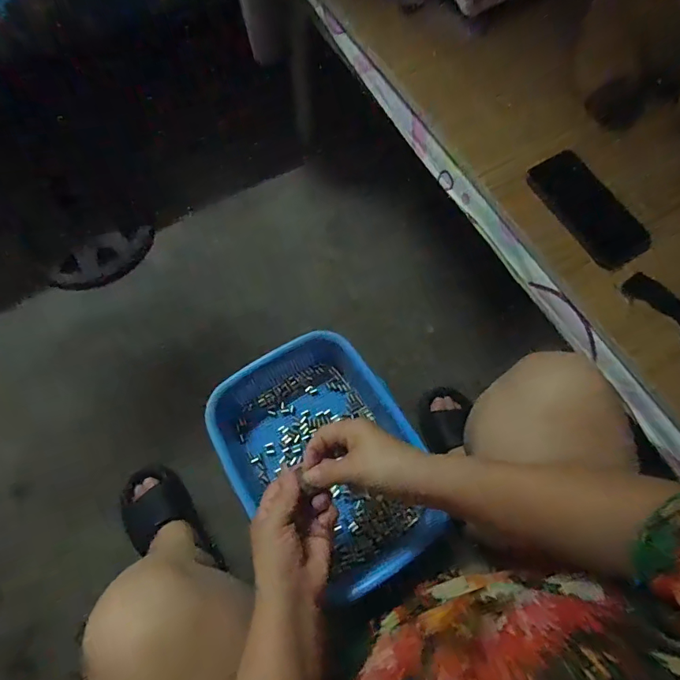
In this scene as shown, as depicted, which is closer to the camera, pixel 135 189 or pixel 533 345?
pixel 533 345

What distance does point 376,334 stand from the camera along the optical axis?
1.043 meters

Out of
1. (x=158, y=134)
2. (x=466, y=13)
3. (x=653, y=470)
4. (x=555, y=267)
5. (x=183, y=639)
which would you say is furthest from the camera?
(x=158, y=134)

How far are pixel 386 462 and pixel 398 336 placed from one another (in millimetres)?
638

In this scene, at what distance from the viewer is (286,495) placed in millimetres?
416

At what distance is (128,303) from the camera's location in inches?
37.97

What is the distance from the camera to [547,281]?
1.803ft

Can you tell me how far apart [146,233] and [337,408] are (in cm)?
70.1

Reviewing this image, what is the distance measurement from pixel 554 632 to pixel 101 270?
104.9 cm

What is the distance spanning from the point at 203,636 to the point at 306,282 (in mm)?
772

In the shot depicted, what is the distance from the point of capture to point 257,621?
0.365 meters

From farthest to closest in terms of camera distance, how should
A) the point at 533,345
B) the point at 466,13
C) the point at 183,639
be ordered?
the point at 533,345, the point at 466,13, the point at 183,639

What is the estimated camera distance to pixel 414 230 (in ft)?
3.116

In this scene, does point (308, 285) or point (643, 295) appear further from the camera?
point (308, 285)

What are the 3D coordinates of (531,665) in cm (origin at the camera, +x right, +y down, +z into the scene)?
(10.7, 18.2, 24.6)

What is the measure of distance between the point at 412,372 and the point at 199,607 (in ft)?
2.376

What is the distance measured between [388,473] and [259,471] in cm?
23.0

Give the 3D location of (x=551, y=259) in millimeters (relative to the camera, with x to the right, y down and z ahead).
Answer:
(284, -108, 591)

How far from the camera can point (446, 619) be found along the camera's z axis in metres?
0.391

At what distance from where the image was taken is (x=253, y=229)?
101.0 centimetres

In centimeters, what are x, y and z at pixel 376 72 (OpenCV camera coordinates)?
(5.5, -40.4, 66.3)

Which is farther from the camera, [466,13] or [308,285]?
[308,285]

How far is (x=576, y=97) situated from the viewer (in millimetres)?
623
